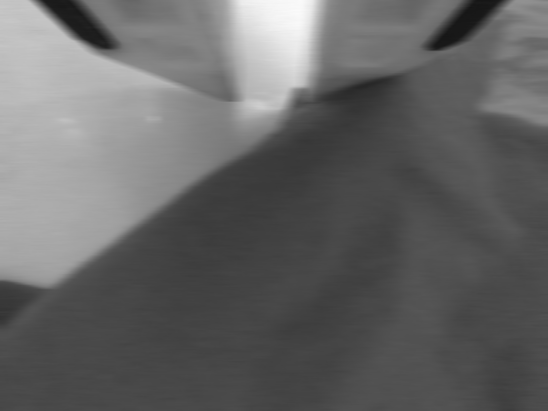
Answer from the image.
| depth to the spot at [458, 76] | 110 mm. |
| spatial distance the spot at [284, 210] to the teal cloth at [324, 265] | 16 mm. |
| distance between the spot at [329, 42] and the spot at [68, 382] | 81 mm. |
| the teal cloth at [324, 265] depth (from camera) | 80 mm. |
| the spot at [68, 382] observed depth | 63 mm. |
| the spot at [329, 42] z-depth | 63 mm. |
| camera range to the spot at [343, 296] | 78 mm. |
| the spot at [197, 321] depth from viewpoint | 71 mm. |
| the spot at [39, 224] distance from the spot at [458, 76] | 129 mm. |
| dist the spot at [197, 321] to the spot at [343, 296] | 33 mm. |
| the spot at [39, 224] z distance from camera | 79 mm. |
